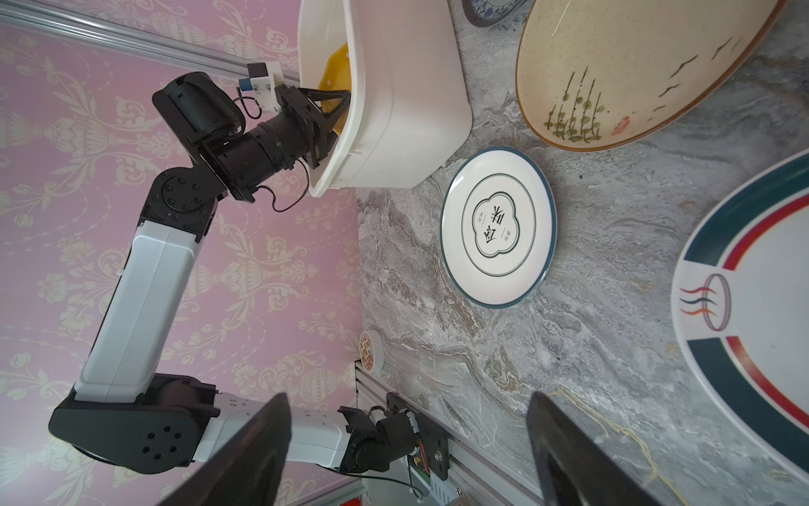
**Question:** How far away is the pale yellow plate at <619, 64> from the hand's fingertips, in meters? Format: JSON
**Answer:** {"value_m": 0.297}

